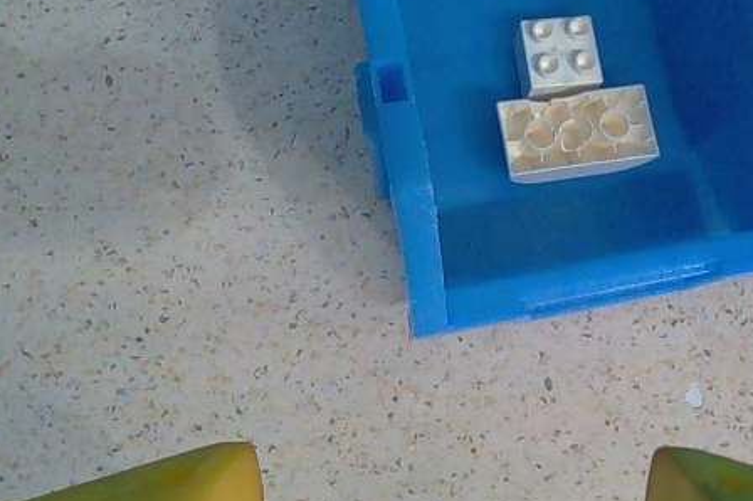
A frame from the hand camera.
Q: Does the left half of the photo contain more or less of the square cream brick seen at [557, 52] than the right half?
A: Less.
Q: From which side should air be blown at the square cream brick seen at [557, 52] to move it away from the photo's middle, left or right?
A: Left.
